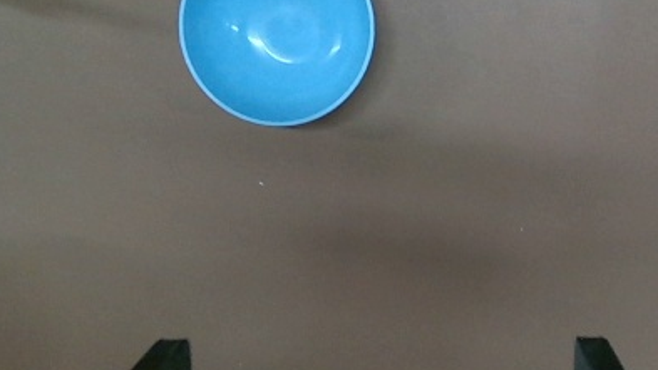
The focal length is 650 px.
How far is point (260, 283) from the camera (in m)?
0.520
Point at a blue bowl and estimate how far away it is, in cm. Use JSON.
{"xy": [277, 25], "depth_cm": 48.4}
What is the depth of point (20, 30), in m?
0.503
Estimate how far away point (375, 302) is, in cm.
51.9
